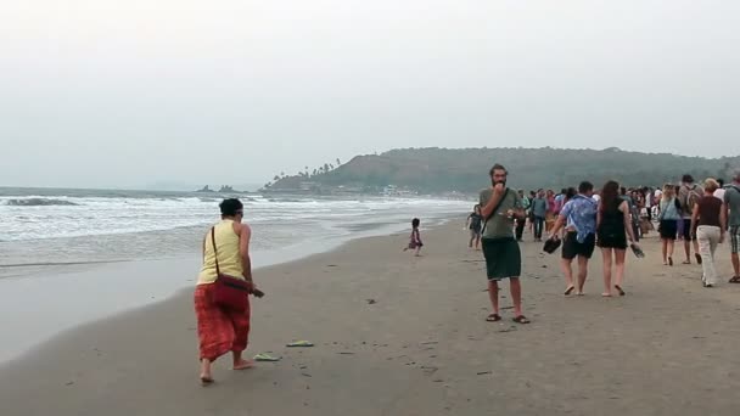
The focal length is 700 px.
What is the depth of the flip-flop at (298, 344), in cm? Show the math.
Endpoints: (286, 344), (314, 344)
True span ≈ 27.3 cm
Span in the image = 314 − 286 = 28 px
Distance from the camera = focal length × true span / span in the image = 700 × 27.3 / 28 = 682.5 cm
